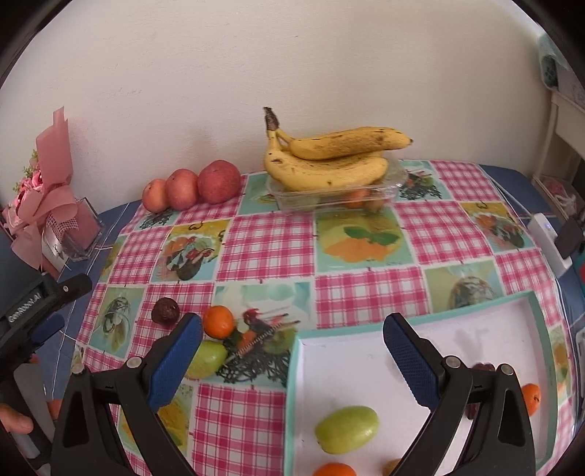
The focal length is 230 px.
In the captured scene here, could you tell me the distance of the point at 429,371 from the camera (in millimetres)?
61

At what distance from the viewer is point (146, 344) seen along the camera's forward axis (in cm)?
21.9

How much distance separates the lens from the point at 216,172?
0.330m

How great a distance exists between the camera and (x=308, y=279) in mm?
237

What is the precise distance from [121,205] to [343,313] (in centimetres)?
60.5

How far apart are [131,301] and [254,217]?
0.228 m

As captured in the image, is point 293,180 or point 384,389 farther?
point 293,180

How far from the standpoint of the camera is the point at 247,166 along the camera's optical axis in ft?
1.313

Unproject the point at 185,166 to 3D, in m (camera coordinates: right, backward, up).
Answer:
(-0.218, -0.401, 0.175)

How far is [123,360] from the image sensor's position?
20.5cm

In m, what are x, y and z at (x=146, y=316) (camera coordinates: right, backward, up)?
(-0.192, -0.244, -0.086)

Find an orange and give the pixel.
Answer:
(335, 469)

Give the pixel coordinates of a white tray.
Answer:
(494, 330)

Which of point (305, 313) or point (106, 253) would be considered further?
point (106, 253)

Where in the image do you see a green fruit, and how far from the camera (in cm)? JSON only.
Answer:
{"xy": [347, 428], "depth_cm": 11.5}

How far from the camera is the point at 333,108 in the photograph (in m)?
0.312

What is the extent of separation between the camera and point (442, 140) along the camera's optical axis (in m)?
0.319

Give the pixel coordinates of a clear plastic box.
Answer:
(395, 183)

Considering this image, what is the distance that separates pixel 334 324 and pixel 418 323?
0.264 feet

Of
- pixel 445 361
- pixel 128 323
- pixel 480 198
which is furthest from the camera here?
pixel 480 198

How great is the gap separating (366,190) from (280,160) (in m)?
0.109
